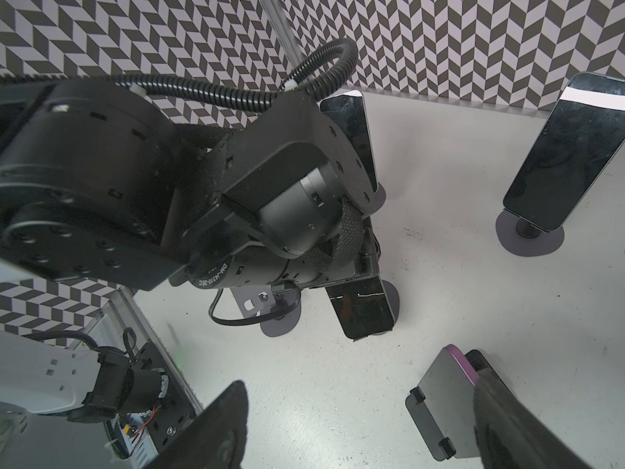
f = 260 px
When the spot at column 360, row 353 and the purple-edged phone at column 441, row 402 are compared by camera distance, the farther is the spot at column 360, row 353.
